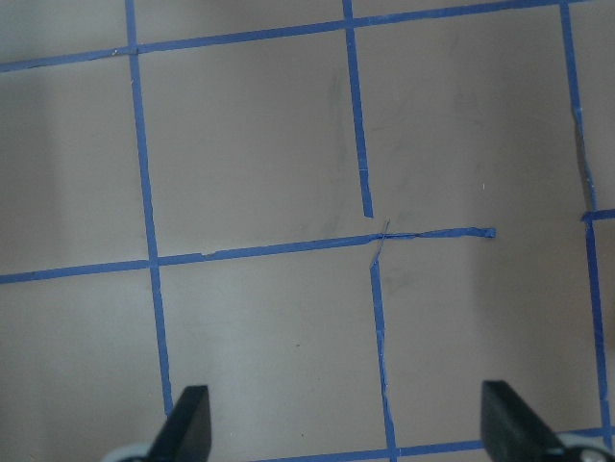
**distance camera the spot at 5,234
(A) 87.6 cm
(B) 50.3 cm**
(B) 50.3 cm

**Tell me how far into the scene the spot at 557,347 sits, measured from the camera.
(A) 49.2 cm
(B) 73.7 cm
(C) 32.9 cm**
(A) 49.2 cm

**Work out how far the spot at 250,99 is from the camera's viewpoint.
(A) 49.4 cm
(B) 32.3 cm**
(A) 49.4 cm

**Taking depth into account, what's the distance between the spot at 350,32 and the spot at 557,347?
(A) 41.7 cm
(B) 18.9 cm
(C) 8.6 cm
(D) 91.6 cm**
(A) 41.7 cm

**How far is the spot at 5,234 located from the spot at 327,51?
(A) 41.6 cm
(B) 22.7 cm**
(A) 41.6 cm

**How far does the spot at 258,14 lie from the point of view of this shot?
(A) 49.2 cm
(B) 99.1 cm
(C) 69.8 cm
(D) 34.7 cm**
(A) 49.2 cm

